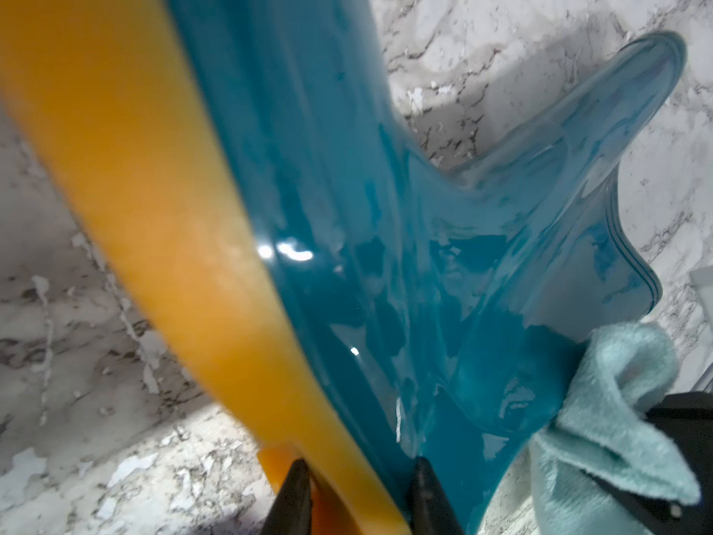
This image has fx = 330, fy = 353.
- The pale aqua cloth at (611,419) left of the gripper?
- No
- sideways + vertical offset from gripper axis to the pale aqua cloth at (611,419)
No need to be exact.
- Right 12 cm / down 3 cm
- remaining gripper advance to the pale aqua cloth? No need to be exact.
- 4 cm
